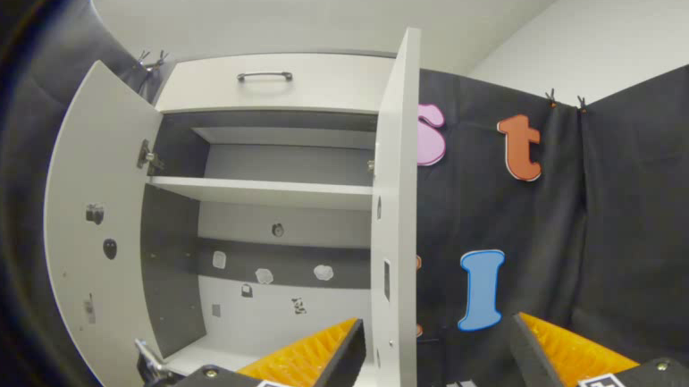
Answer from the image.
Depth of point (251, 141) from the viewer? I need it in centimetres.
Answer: 70.4
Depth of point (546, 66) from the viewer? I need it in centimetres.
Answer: 109.9
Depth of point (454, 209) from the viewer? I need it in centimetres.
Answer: 78.1
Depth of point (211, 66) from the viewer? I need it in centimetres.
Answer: 51.9
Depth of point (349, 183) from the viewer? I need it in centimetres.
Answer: 72.9
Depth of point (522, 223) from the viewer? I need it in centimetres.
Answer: 76.5
